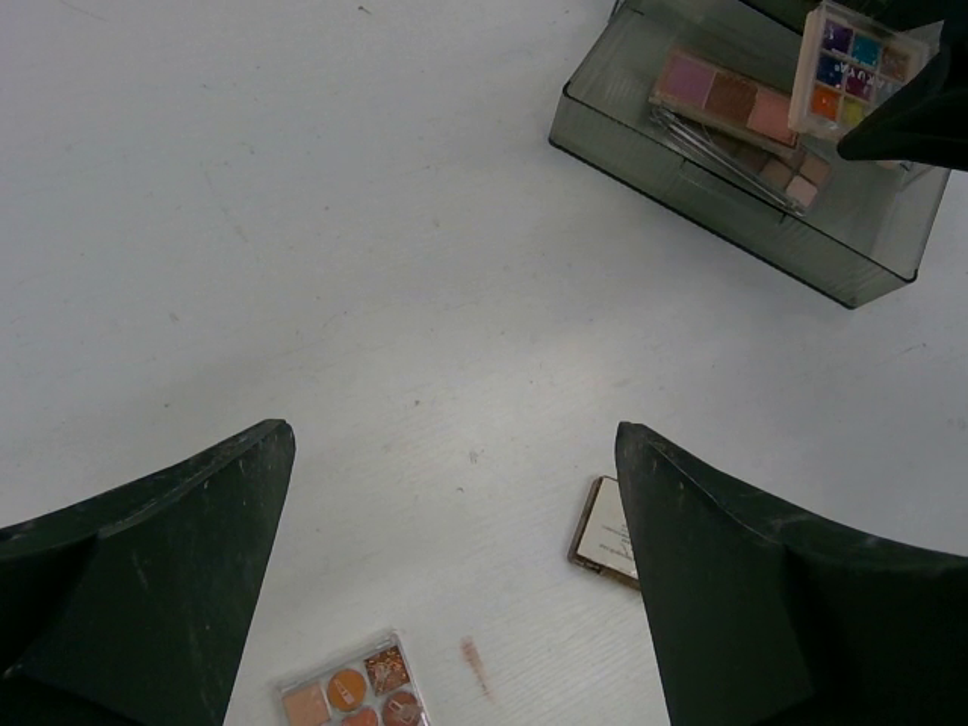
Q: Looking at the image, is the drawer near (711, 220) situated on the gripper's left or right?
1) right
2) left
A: 1)
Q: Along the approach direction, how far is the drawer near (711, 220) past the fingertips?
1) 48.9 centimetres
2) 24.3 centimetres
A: 2)
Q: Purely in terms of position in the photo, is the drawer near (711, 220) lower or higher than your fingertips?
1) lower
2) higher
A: 2)
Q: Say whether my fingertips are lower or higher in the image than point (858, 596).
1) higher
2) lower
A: 1)
